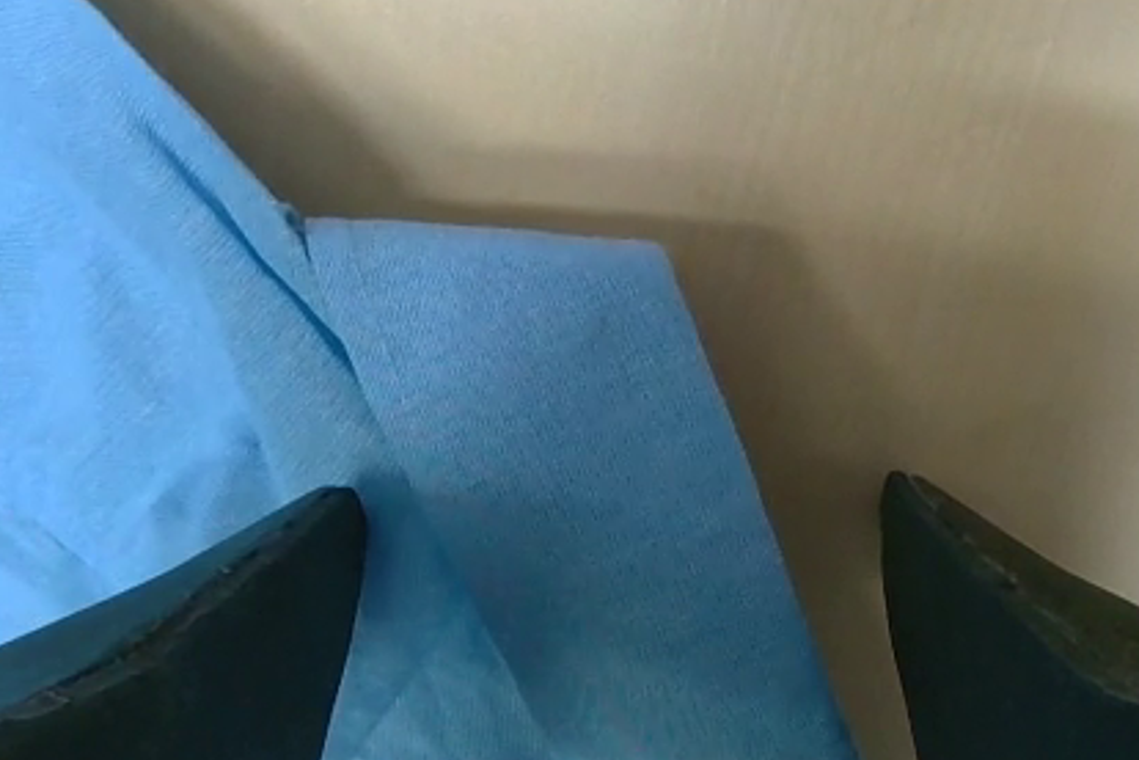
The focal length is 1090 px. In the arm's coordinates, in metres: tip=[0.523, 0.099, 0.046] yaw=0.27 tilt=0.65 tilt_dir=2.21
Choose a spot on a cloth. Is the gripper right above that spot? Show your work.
Cloth: at (67, 353)
Where the gripper would land: (619, 503)
Offset right in the picture: about -0.095 m
Offset up in the picture: about 0.014 m
Picture right, in the arm's axes = (cos(yaw), sin(yaw)) = (cos(0.27), sin(0.27)) = (0.964, 0.267)
Picture up, in the arm's axes = (-sin(yaw), cos(yaw)) = (-0.267, 0.964)
Move = offset right * picture right + offset up * picture up = -0.095 * (0.964, 0.267) + 0.014 * (-0.267, 0.964) = (-0.095, -0.012) m
Goal = tip + move = (0.523, 0.099) + (-0.095, -0.012) = (0.428, 0.087) m
Length of the move = sqrt((-0.095)^2 + (-0.012)^2) = 0.096 m
Lined up (within 0.02 m)? 0.096 >= 0.02, so no
